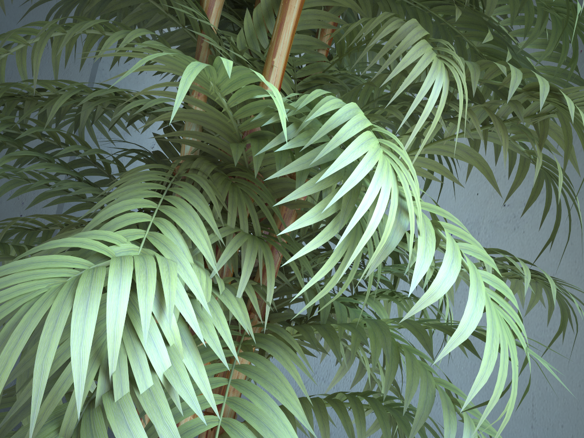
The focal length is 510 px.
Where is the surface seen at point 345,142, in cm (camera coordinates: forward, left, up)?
(53, -6, 8)

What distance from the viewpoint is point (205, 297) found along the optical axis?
400 millimetres

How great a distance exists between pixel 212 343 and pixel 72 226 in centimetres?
30

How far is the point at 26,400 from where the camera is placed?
0.96 ft

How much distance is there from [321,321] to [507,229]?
1138 millimetres

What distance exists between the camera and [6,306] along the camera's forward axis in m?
0.29

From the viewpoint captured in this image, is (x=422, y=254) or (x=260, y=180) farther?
(x=260, y=180)

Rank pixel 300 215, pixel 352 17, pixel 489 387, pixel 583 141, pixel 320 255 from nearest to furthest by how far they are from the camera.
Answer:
pixel 583 141 → pixel 300 215 → pixel 320 255 → pixel 352 17 → pixel 489 387

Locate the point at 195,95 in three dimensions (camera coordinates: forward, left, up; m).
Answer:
(0.62, 0.12, 0.15)

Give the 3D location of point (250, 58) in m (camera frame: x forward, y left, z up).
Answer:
(0.62, 0.05, 0.20)

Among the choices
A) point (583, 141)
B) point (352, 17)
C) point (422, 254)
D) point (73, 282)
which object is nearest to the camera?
point (73, 282)

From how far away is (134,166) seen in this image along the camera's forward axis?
2.09 metres

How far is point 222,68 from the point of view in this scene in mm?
393

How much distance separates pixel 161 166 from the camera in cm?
51

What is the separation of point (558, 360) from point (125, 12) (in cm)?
137

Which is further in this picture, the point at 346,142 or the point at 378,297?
the point at 378,297

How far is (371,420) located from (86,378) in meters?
1.42

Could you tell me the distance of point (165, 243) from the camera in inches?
15.2

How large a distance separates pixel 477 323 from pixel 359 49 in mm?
393

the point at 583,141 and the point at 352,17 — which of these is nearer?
the point at 583,141

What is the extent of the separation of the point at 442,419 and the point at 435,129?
1169 millimetres

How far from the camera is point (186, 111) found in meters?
0.50

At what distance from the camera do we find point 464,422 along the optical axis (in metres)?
0.45
